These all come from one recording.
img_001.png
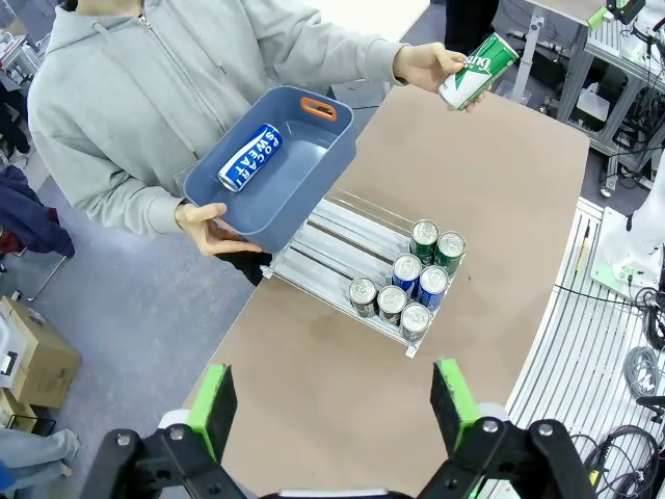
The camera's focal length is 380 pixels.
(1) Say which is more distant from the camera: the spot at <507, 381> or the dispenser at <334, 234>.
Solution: The dispenser at <334, 234>
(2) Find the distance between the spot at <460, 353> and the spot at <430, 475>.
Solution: 25.7 cm
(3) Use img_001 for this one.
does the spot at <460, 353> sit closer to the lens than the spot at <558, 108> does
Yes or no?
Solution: Yes
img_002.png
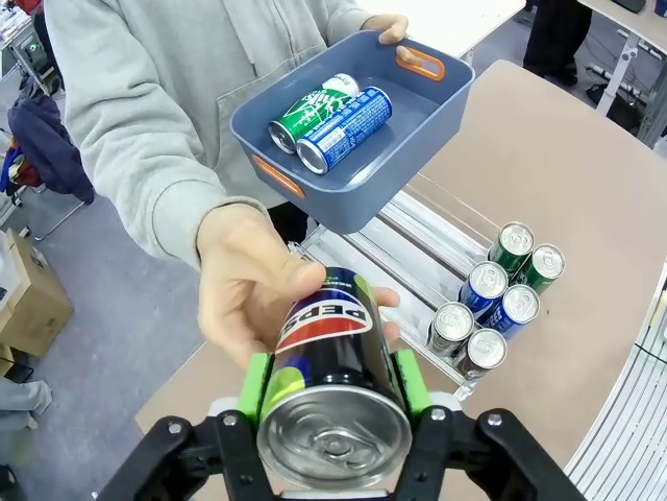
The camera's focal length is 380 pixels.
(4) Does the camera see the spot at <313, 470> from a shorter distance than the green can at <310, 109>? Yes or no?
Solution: Yes
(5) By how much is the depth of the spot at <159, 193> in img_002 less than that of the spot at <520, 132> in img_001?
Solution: 59.3 cm
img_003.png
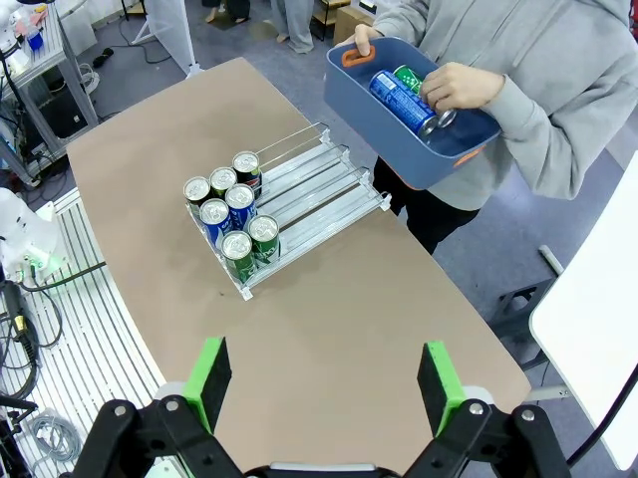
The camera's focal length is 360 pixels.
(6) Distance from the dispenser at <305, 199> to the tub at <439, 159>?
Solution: 34.7 cm
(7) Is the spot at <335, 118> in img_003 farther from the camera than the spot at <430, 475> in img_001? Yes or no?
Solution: Yes
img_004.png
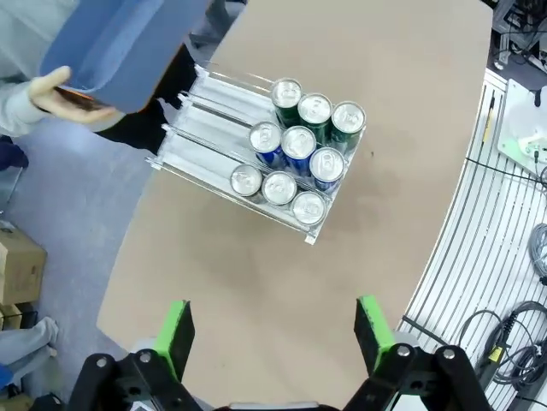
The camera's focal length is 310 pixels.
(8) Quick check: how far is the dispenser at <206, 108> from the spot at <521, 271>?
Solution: 89.1 cm
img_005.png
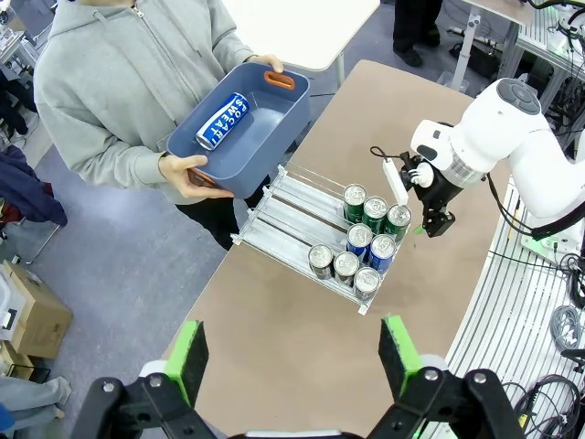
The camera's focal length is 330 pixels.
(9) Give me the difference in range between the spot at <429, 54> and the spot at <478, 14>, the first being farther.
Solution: 98.7 cm
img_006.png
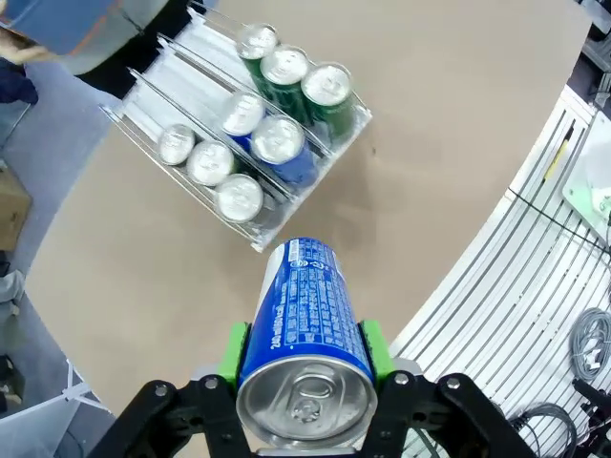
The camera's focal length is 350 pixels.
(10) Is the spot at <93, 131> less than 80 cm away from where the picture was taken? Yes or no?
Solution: No
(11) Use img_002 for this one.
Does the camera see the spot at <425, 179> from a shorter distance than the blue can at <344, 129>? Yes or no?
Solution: No
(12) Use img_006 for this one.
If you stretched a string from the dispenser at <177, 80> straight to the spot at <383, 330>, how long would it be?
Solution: 51.1 cm
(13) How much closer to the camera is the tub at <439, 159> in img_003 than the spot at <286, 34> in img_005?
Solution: 66.8 cm
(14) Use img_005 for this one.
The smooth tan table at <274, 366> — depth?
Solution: 70.9 cm
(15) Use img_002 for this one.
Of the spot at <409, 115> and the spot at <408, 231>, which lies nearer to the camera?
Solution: The spot at <409, 115>
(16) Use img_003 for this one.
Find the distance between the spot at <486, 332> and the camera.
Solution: 69.5 cm
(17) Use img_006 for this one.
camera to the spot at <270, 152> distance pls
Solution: 33.7 cm
